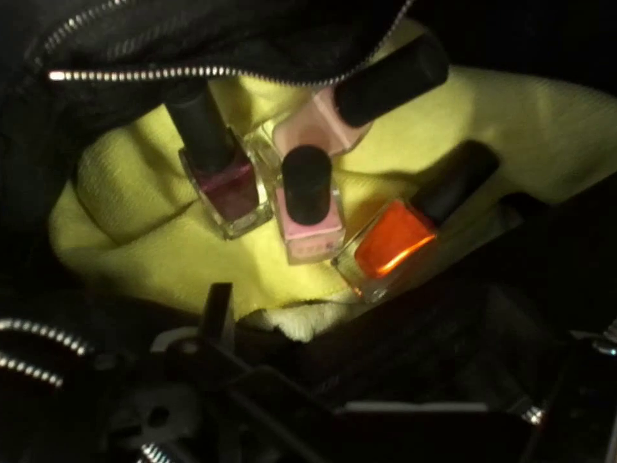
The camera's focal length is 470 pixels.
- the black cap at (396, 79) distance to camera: 16.3 cm
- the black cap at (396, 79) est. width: 1.7 cm
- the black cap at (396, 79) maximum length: 4.0 cm
